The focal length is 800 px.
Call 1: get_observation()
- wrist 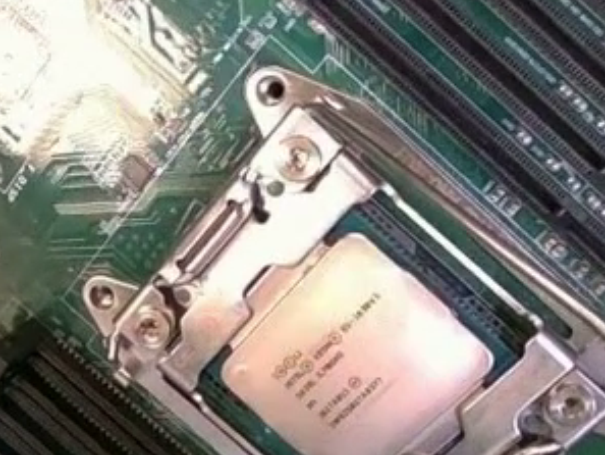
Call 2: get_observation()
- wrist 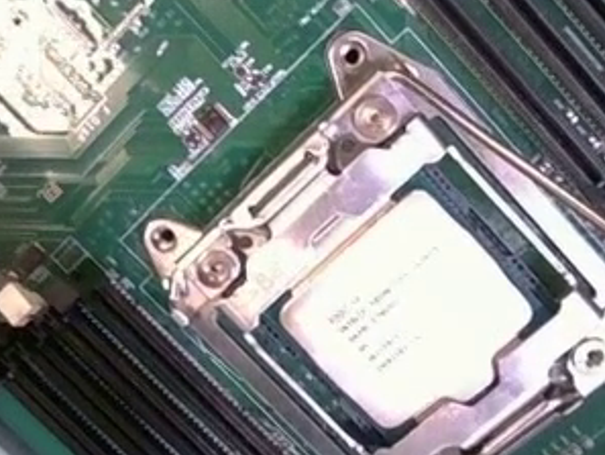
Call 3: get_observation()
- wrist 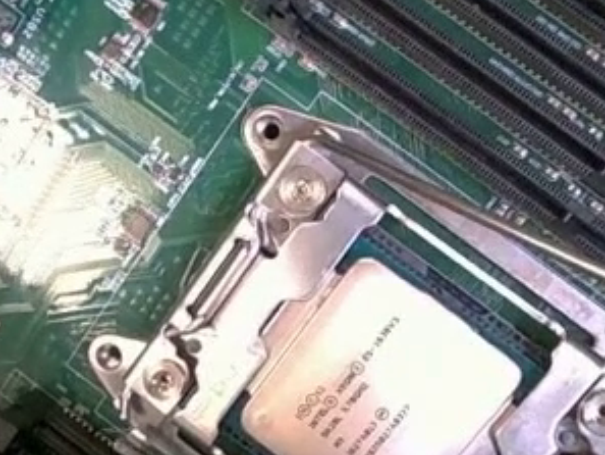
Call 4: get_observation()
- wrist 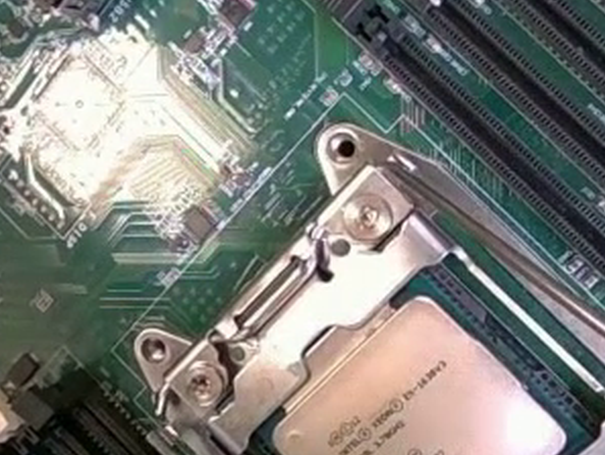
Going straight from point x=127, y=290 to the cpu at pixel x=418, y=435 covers 6.5 centimeters.
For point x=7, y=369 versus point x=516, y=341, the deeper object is point x=7, y=369.
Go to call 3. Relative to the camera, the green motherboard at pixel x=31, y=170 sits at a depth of 15.9 centimeters.
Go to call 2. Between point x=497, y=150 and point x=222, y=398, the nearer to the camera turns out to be point x=497, y=150.
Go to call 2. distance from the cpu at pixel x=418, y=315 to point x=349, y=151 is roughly 3.7 centimeters
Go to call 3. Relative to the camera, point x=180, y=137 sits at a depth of 15.6 centimeters.
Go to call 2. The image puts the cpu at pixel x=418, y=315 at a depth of 17.0 centimeters.
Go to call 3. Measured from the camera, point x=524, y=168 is 14.7 centimeters away.
